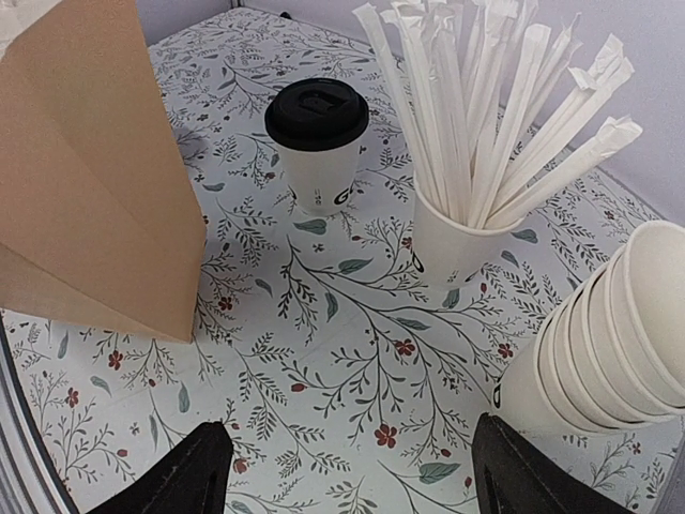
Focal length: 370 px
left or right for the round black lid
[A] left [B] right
A

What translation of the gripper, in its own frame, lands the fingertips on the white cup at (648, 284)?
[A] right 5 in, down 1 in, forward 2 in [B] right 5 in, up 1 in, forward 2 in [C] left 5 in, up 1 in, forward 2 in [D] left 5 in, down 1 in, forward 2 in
B

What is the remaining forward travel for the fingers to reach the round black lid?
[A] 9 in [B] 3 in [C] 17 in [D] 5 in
A

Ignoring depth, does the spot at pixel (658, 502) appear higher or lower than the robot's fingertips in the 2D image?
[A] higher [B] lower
B

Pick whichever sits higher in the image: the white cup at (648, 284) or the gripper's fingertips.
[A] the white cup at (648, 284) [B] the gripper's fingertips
A

